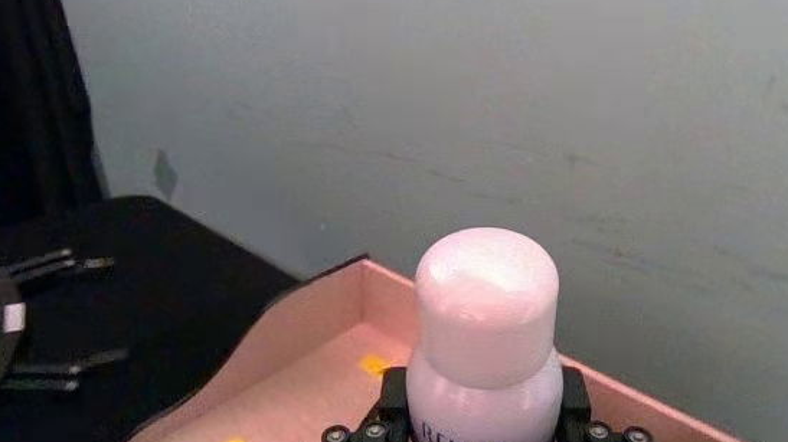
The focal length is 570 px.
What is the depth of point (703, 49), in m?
0.31
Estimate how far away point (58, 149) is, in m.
0.88
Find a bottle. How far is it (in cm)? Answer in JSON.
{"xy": [483, 379], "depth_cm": 12.8}
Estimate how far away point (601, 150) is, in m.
0.37
